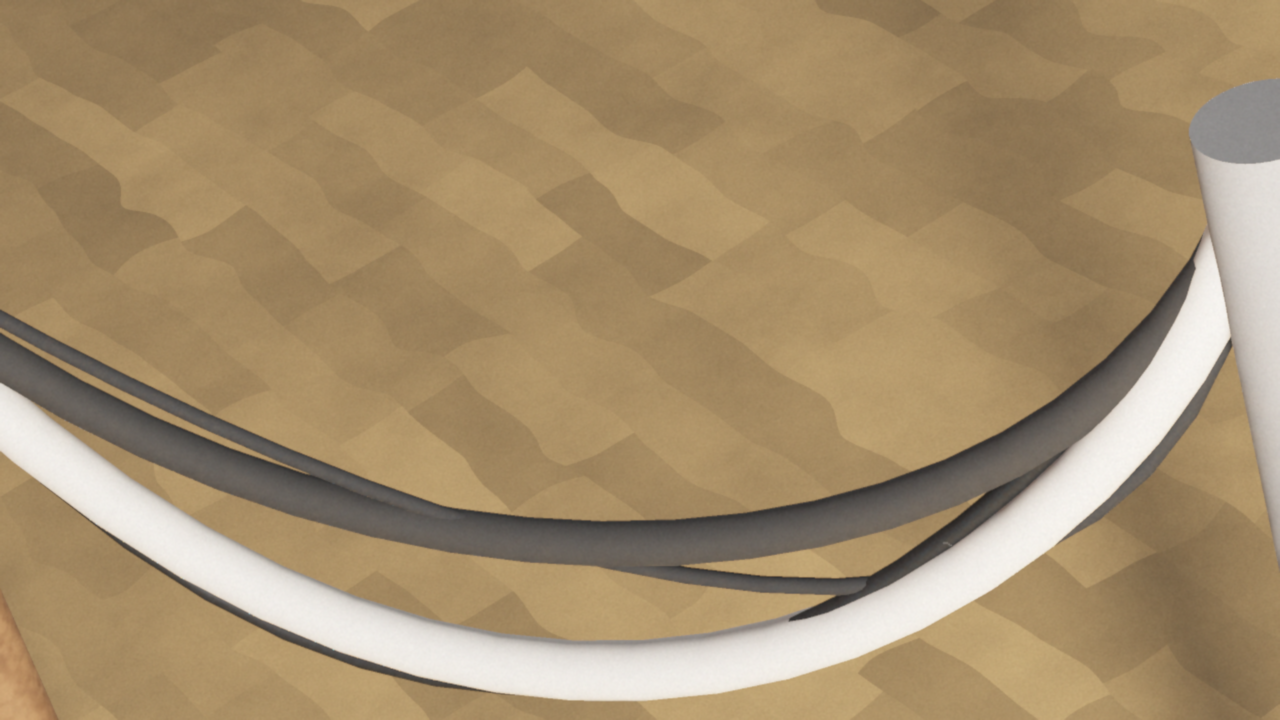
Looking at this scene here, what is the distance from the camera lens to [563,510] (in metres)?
1.275

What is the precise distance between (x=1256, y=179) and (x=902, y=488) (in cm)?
11.5

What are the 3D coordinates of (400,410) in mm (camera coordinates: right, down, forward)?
(-80, 17, 1343)

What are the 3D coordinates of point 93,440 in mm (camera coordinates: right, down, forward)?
(-187, 27, 1375)

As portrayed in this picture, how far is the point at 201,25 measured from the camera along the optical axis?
62.72 inches

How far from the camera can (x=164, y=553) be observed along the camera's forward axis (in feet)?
2.734

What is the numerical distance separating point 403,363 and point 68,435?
20.99 inches

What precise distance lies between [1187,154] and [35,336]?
619 millimetres

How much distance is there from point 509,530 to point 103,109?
2.604ft

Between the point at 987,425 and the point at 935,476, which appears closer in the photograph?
the point at 935,476

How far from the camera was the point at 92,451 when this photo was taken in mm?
835

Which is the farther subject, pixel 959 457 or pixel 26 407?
pixel 26 407

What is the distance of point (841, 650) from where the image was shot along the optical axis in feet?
2.556

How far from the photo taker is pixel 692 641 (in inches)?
31.55

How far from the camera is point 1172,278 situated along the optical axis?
129.3cm

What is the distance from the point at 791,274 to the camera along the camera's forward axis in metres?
1.349

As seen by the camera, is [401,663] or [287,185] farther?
[287,185]

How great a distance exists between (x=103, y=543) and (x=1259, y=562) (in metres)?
0.388

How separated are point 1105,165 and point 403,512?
594 mm

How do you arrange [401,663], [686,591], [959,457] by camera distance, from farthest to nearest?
1. [686,591]
2. [401,663]
3. [959,457]

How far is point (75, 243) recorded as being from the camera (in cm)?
148.3

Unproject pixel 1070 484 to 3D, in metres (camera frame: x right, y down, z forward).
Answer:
(0.078, 0.023, 0.731)

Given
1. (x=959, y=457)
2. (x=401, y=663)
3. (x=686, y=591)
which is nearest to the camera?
(x=959, y=457)
